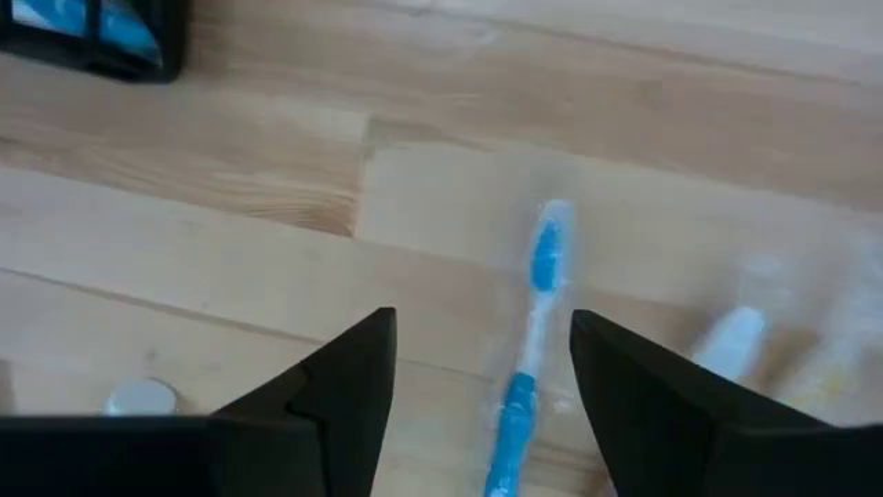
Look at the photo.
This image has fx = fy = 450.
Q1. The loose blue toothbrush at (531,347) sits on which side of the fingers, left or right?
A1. right

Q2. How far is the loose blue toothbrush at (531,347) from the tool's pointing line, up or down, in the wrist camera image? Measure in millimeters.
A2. down: 35mm

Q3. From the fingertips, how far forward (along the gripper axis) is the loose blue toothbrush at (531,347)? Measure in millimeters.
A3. approximately 46mm

